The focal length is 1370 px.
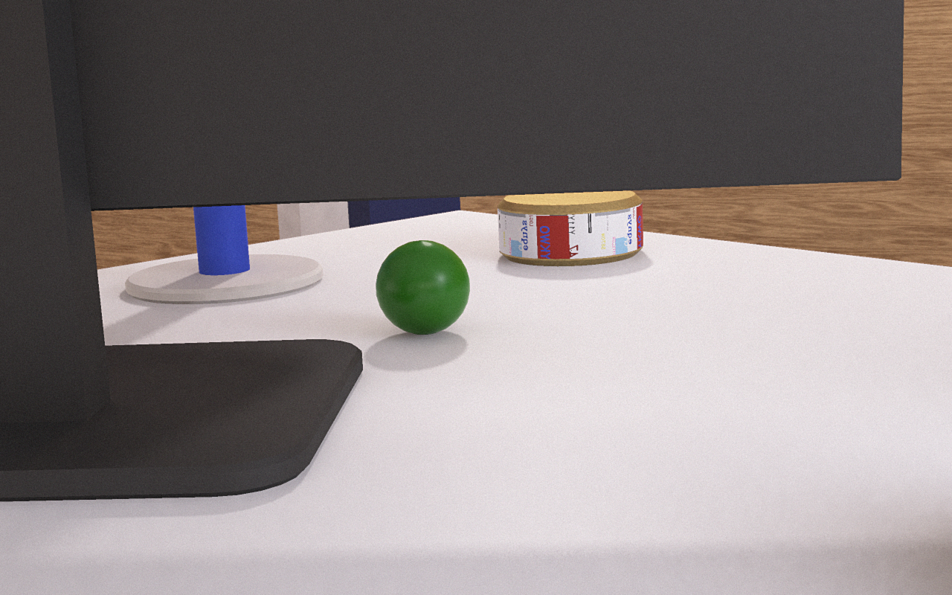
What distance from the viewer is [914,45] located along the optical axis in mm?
3095

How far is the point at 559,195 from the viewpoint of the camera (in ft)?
2.641

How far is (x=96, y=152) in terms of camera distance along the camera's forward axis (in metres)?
0.480

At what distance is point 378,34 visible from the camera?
0.466 metres

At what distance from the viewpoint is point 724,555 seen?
0.356 m

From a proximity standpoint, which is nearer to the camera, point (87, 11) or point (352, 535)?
point (352, 535)

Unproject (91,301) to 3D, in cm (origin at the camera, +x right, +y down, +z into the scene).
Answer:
(-13.5, 0.1, 48.0)

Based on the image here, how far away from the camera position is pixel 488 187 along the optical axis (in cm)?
47.4

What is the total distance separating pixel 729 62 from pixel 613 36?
4.0 cm

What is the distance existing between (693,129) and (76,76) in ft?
0.700

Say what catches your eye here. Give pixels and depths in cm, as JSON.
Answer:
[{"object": "ball", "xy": [422, 287], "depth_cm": 59.9}]

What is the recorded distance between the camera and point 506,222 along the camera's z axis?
2.584 ft

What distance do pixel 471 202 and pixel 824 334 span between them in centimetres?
324.9

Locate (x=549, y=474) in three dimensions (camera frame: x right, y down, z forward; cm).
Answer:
(2.3, 5.5, 42.6)

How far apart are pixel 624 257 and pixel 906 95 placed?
8.357 feet

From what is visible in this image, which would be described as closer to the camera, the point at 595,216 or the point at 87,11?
the point at 87,11

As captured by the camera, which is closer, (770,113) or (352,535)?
(352,535)

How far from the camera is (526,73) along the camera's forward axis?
46.5cm
